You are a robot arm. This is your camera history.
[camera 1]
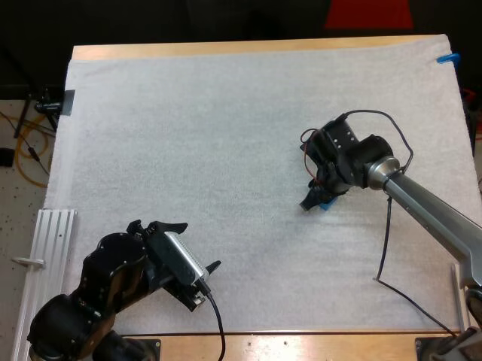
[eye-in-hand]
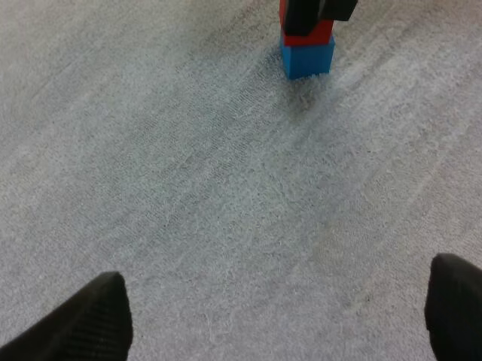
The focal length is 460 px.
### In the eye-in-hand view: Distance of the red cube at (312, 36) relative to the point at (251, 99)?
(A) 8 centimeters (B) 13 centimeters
(A) 8 centimeters

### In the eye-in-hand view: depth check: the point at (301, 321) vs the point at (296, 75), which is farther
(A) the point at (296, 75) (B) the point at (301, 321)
(A) the point at (296, 75)

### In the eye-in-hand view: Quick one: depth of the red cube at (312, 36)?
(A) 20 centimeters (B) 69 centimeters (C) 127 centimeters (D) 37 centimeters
(D) 37 centimeters

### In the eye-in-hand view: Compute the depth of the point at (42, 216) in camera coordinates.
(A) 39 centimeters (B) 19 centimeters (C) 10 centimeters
(A) 39 centimeters

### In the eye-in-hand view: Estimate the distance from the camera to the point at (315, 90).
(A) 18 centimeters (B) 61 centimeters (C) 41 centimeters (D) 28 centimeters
(C) 41 centimeters

